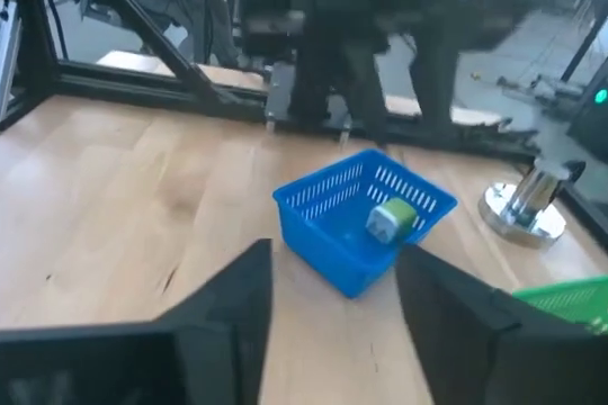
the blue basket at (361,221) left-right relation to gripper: right
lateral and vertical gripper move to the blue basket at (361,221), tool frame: right by 4.0 cm, down by 10.7 cm
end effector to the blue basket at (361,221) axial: 27.1 cm
